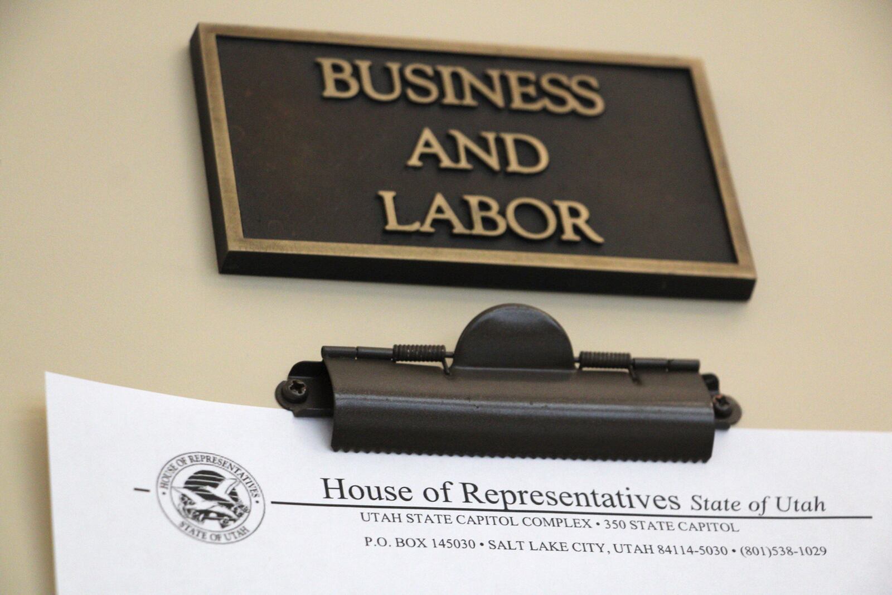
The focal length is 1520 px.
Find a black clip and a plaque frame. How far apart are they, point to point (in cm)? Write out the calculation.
Black clip: pixel (511, 397), depth: about 35.9 cm
Plaque frame: pixel (453, 260), depth: about 39.0 cm
Offset across the image: about 3.6 cm
Depth offset = 39.0 - 35.9 = 3.1 cm
Distance = sqrt(offset across the image^2 + depth offset^2) = sqrt(3.6^2 + 3.1^2) = 4.8 cm
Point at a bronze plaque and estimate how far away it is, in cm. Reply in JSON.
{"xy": [464, 167], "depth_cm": 40.7}
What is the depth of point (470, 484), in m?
0.35
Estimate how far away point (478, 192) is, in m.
0.41
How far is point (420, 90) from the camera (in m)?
0.42
